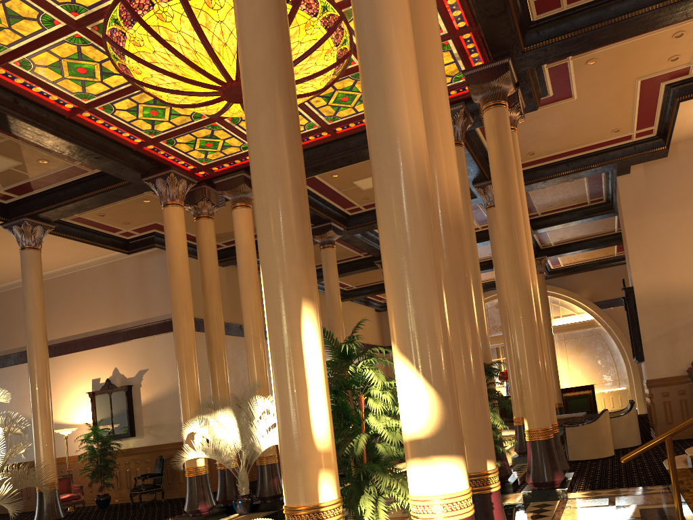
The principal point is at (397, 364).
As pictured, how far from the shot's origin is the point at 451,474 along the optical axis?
128 inches

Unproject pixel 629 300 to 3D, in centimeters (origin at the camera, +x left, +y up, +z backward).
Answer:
(-518, 141, -1295)

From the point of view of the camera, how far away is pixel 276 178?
12.0 feet

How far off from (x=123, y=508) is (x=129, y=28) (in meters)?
10.3

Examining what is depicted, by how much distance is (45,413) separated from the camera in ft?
35.9

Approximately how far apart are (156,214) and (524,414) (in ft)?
30.1

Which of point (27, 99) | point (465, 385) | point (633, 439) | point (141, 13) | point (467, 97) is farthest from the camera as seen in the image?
point (633, 439)

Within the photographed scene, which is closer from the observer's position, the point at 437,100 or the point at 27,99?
the point at 437,100

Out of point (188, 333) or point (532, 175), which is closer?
point (188, 333)

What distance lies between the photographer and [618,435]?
475 inches

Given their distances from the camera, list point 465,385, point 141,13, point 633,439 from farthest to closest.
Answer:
point 633,439
point 141,13
point 465,385

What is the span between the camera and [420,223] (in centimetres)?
335

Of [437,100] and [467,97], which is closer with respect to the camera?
[437,100]

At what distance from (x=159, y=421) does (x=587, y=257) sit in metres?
16.3

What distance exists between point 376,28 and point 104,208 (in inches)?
400

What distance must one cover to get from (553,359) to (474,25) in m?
13.6

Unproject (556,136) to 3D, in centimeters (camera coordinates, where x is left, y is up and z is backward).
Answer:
(-308, 438, -1129)

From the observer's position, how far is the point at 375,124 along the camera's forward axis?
11.2 feet

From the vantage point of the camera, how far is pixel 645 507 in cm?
643

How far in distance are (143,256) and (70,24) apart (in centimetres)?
866

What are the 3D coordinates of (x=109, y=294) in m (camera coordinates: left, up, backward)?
(7.28, 1.81, -15.08)

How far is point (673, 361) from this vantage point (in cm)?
1258

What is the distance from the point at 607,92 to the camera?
32.3ft
